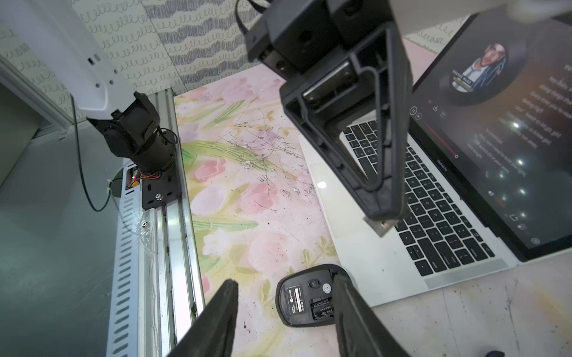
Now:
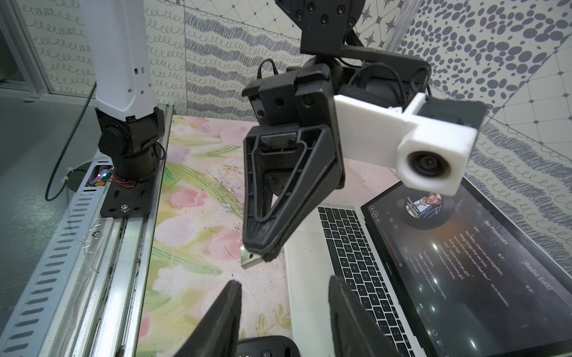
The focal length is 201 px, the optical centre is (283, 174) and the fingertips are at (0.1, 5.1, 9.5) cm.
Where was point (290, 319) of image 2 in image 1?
[334, 247]
